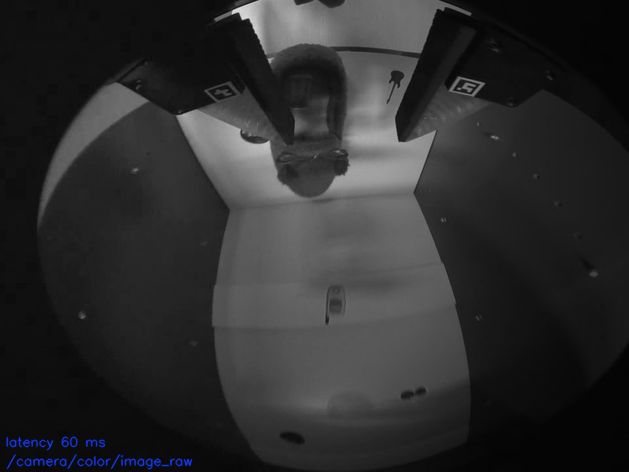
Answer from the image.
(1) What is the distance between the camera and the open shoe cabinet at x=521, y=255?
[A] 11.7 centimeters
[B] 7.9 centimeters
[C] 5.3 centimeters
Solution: [A]
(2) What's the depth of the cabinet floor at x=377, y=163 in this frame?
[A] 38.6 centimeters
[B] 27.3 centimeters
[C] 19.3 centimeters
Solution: [B]
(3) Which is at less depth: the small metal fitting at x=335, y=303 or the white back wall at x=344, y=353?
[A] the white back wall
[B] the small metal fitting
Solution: [A]
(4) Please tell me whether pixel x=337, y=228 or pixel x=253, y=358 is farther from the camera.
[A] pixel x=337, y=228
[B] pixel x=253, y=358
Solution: [A]
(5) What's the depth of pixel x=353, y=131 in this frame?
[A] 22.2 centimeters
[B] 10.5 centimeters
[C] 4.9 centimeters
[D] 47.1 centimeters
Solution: [A]
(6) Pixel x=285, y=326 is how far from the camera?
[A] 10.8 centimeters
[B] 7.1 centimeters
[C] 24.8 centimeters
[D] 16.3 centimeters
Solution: [C]
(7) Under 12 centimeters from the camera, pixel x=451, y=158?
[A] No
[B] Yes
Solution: [A]
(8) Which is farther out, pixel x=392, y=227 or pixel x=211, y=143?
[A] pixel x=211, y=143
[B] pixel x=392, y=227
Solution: [B]
